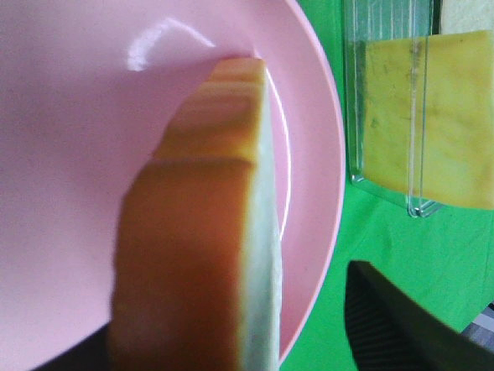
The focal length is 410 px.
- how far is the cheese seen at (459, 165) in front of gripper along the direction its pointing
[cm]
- 8.2 cm
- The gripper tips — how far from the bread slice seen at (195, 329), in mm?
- 64 mm
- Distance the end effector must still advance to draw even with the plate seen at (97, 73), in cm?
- 4.3 cm
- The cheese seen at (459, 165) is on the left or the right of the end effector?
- right
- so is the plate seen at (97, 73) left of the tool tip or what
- yes
